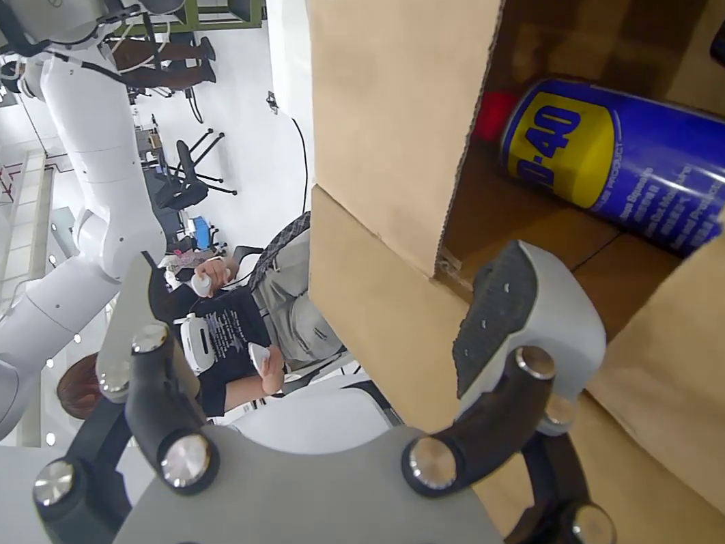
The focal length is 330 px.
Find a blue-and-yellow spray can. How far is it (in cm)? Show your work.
Location: (623, 161)
Endpoints: (596, 214), (650, 100)
Span in pixels = √((650 − 596)² + (214 − 100)²) = 126 px
True span ≈ 5.9 cm
Distance from the camera = focal length × true span / span in pixels = 330 × 5.9 / 126 = 15.5 cm
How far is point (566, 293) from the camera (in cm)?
7.8
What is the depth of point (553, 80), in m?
0.178
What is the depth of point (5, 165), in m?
5.008
